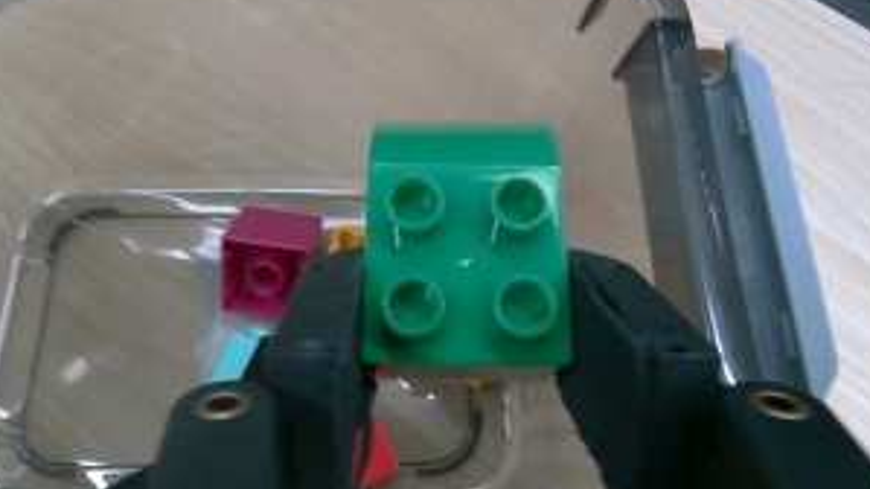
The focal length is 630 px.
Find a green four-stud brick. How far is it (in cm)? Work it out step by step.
Location: (464, 251)
Endpoints: (365, 248), (565, 248)
Span in the image = 565 − 365 = 200 px
True span ≈ 3.0 cm
Distance = focal length × true span / span in the image = 630 × 3.0 / 200 = 9.4 cm
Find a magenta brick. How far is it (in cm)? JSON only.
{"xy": [269, 266], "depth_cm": 23.4}
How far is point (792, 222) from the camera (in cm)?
13.4
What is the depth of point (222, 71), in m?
0.274
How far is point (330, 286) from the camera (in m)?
0.092
